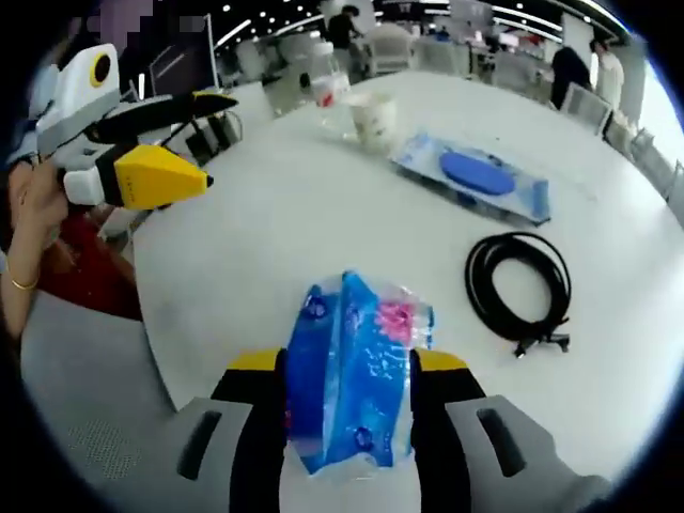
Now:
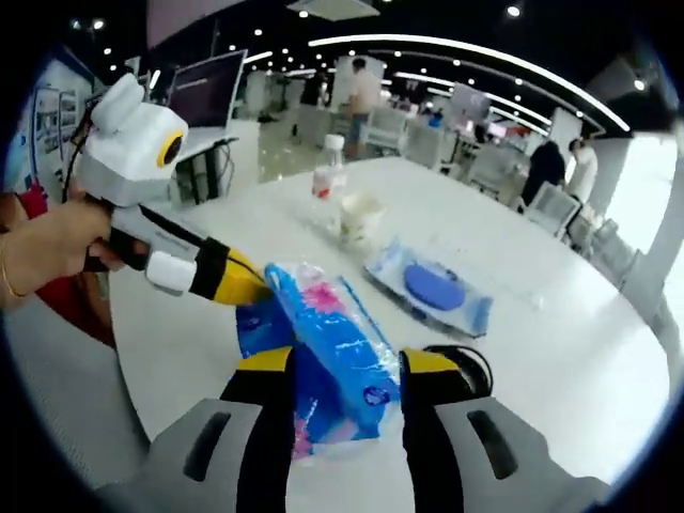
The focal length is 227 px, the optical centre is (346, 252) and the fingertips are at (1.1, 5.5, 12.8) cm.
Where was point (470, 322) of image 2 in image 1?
[529, 206]
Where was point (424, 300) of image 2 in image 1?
[470, 186]
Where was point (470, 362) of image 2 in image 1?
[538, 255]
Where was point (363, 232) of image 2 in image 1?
[381, 125]
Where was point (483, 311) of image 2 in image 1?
[541, 195]
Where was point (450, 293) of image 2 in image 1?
[498, 178]
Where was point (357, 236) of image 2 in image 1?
[375, 131]
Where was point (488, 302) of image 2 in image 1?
[544, 186]
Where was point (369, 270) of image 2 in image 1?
[397, 162]
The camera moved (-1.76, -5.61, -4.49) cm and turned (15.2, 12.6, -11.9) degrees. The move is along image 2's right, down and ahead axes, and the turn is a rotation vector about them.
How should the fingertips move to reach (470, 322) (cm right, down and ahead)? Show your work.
Match in image 1: (529, 206)
Lens distortion: too large to triangulate
Depth ≈ 28.0 cm
Right of the camera ≈ 17.9 cm
Down from the camera ≈ 10.1 cm
From the fingertips = (right, down, depth) - fingertips = (17.9, 10.1, 28.0) - (1.1, 5.5, 12.8) = (16.8, 4.6, 15.2) cm
Between the fingers? no
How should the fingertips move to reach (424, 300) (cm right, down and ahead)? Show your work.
Match in image 1: (470, 186)
Lens distortion: too large to triangulate
Depth ≈ 30.5 cm
Right of the camera ≈ 11.2 cm
Down from the camera ≈ 6.9 cm
From the fingertips = (right, down, depth) - fingertips = (11.2, 6.9, 30.5) - (1.1, 5.5, 12.8) = (10.1, 1.4, 17.7) cm
Between the fingers? no
